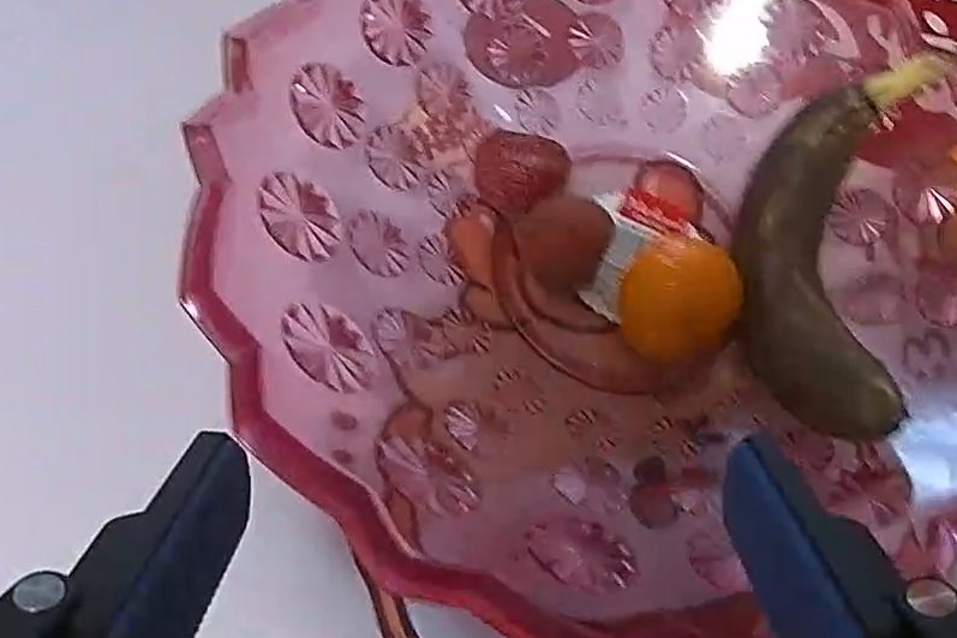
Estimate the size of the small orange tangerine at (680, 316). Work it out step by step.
Real size: about 3.9 cm
Endpoints: (680, 236), (680, 362)
Apparent size = 362 - 236 = 126 px
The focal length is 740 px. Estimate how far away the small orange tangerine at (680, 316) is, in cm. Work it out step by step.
Depth = focal length * real size / apparent size = 740 * 3.9 / 126 = 22.9 cm
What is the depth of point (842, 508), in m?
0.175
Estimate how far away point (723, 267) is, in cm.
22.3
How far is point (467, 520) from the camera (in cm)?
16.6
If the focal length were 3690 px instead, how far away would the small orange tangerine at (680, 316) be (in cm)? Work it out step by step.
Depth = focal length * real size / apparent size = 3690 * 3.9 / 126 = 114.2 cm
